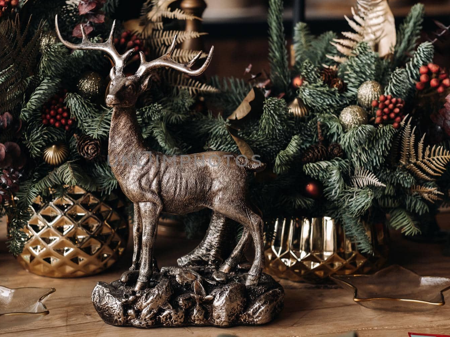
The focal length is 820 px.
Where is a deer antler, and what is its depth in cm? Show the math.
Pixel: (172, 63)
Edges: (140, 64), (210, 61)
Size in the image = √((210 - 140)² + (64 - 61)²) = 70 px
Actual size ≈ 7.3 cm
Distance from the camera = focal length × actual size / size in the image = 820 × 7.3 / 70 = 85.5 cm
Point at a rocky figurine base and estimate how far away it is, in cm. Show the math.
Pixel: (188, 299)
Edges: (92, 301), (283, 298)
Size in the image = √((283 - 92)² + (301 - 298)²) = 191 px
Actual size ≈ 20.2 cm
Distance from the camera = focal length × actual size / size in the image = 820 × 20.2 / 191 = 86.7 cm
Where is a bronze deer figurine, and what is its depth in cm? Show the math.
Pixel: (171, 170)
Edges: (55, 17), (247, 283)
Size in the image = √((247 - 55)² + (283 - 17)²) = 328 px
Actual size ≈ 34.9 cm
Distance from the camera = focal length × actual size / size in the image = 820 × 34.9 / 328 = 87.2 cm
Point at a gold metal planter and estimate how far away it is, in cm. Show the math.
Pixel: (321, 250)
Edges: (264, 251), (387, 249)
Size in the image = √((387 - 264)² + (251 - 249)²) = 123 px
Actual size ≈ 14.9 cm
Distance from the camera = focal length × actual size / size in the image = 820 × 14.9 / 123 = 99.3 cm
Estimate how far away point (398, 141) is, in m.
0.951
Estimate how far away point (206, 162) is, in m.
0.878
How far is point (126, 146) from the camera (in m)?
0.867
